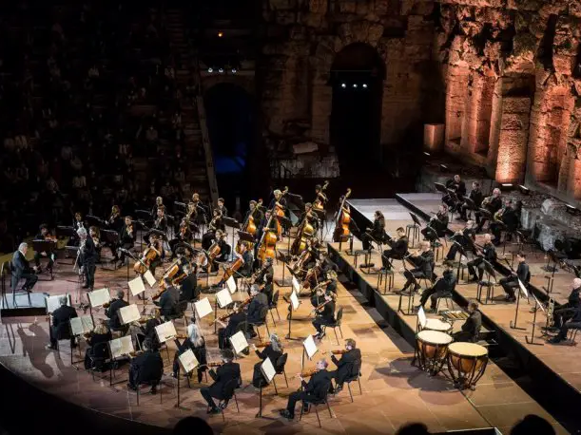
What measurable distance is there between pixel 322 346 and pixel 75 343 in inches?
188

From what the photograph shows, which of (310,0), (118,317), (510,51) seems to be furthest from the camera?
(310,0)

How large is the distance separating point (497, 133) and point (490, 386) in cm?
1161

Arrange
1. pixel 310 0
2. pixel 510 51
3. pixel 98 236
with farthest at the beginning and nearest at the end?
pixel 310 0
pixel 510 51
pixel 98 236

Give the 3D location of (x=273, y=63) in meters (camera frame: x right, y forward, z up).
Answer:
(-0.57, 29.70, 5.18)

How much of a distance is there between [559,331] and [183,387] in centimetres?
696

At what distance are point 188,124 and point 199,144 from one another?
0.78m

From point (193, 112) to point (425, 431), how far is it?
2088 centimetres

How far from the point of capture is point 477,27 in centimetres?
2631

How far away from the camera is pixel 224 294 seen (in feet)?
53.8

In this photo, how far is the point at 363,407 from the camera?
14.8m

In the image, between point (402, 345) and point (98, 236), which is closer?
point (402, 345)

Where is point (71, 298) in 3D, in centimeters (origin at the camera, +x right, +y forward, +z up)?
(-477, 1928, -177)

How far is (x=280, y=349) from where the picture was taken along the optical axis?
1485 centimetres

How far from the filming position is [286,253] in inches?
881

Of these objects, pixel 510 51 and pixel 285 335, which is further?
pixel 510 51

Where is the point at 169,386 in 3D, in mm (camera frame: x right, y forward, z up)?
(-2107, 15436, -2945)

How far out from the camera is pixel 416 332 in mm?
16166

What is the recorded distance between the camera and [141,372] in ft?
48.5

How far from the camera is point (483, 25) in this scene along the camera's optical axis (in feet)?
85.3

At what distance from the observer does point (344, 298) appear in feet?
65.2

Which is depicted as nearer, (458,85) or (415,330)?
(415,330)

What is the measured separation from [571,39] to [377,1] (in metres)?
9.04
